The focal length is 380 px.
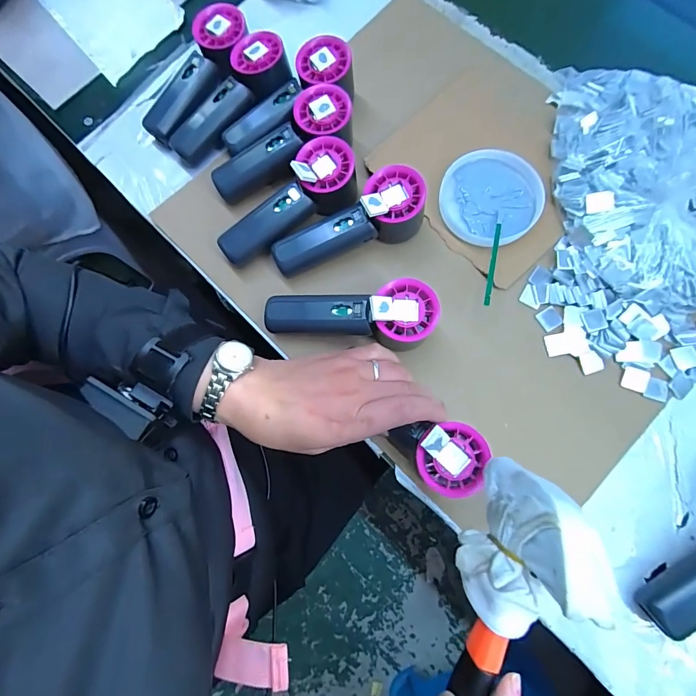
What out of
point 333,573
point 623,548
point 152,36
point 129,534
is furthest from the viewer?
point 333,573

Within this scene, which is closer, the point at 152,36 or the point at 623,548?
the point at 623,548

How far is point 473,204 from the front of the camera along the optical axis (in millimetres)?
396

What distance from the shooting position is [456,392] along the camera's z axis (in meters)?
0.358

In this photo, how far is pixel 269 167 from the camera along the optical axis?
38.8cm

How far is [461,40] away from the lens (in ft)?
1.441

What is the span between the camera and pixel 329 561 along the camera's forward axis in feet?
3.284

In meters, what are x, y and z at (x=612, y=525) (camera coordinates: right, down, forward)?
(0.232, 0.156, 0.332)

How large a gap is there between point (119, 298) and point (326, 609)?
39.12 inches

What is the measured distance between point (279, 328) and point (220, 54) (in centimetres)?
30.3

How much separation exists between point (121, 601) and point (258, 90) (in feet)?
1.478

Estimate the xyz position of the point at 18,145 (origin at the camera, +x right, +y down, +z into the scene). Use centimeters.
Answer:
(-52.0, -32.0, 59.7)

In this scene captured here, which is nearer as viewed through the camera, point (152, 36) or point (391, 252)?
point (391, 252)

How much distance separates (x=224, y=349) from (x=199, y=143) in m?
0.276

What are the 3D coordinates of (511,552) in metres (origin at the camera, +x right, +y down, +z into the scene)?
(0.091, 0.114, 0.210)

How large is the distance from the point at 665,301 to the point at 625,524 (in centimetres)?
20.6

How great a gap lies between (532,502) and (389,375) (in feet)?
0.435

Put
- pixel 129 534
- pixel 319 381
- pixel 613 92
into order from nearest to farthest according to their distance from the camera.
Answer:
1. pixel 129 534
2. pixel 319 381
3. pixel 613 92

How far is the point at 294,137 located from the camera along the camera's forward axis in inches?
15.04

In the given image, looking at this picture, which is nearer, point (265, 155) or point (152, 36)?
point (265, 155)

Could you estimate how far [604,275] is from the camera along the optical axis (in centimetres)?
35.7

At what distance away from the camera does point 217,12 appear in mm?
407

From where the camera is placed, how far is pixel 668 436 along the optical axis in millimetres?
345
